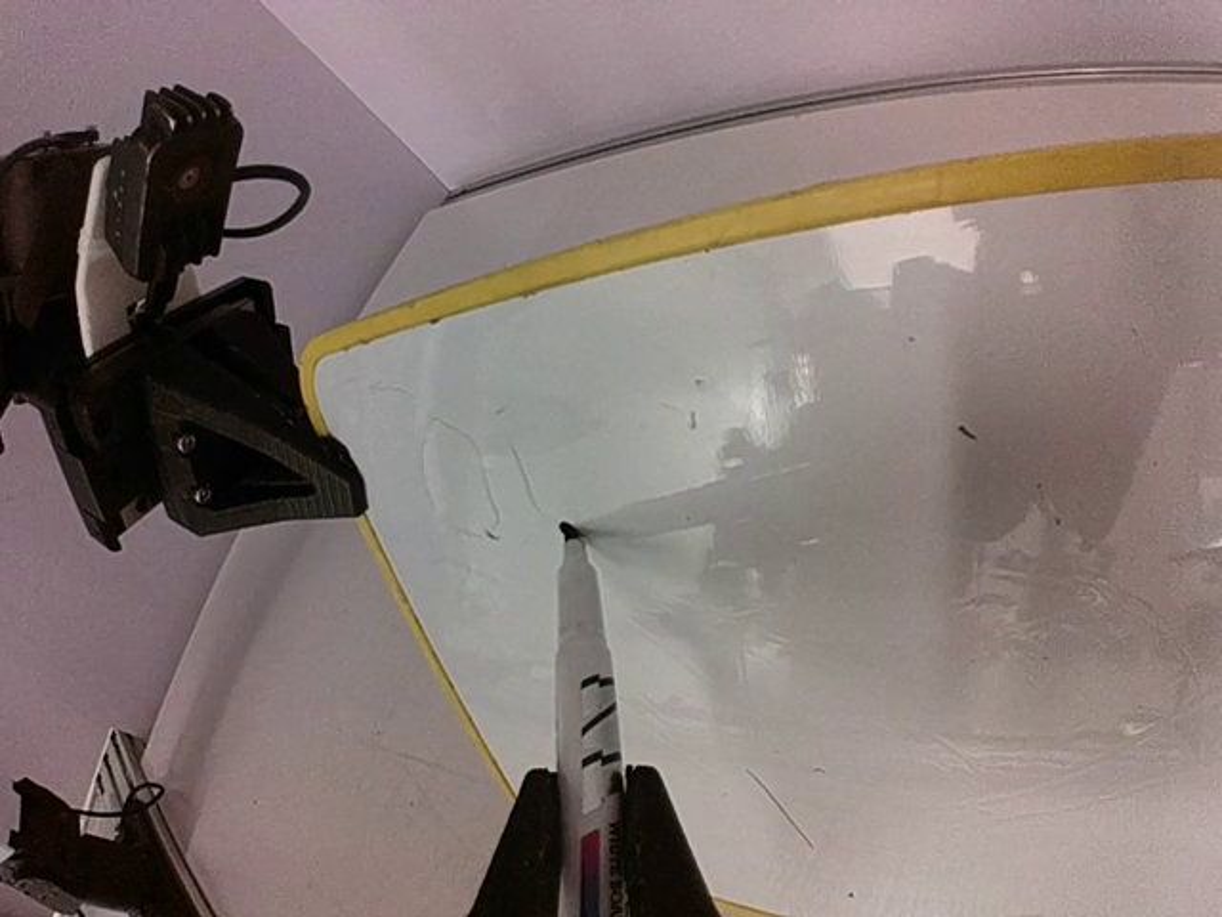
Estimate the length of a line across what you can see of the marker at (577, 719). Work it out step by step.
Real size ~ 1.0 cm
Endpoints: (555, 720), (617, 719)
Size in the image = sqrt((617 - 555)**2 + (720 - 719)**2) = 62 px
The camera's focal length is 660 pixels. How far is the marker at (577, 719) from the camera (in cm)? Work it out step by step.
Distance = focal length * real size / size in the image = 660 * 1.0 / 62 = 10.6 cm
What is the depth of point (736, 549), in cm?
12.1
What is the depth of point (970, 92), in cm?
34.7
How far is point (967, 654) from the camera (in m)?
0.104
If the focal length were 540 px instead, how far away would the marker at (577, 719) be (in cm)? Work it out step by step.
Distance = focal length * real size / size in the image = 540 * 1.0 / 62 = 8.7 cm
